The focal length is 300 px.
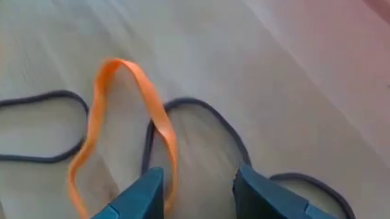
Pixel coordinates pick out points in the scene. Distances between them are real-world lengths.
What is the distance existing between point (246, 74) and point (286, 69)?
0.056 feet

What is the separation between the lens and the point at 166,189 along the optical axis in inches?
4.41

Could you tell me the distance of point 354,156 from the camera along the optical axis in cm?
11.6

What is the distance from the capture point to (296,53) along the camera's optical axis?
0.13 metres

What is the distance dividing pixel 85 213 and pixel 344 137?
0.10m

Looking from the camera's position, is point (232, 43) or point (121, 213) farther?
point (232, 43)

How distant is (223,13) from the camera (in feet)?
0.47

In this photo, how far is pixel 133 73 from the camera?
12.5 cm

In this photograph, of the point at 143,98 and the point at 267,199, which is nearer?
the point at 267,199

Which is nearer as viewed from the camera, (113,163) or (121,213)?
(121,213)

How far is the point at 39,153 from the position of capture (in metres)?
0.12

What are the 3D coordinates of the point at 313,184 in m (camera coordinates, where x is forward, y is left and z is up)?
(0.112, -0.043, -0.028)

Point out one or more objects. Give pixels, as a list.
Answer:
- dark band (11, 149)
- orange rubber band (122, 123)

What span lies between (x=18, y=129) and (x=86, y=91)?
0.109ft

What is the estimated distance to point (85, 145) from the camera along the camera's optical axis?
0.388 ft

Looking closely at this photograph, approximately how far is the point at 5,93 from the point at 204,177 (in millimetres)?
96

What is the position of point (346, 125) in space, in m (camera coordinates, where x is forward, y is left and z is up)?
(0.120, -0.059, -0.007)

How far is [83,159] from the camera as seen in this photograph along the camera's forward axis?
117 millimetres
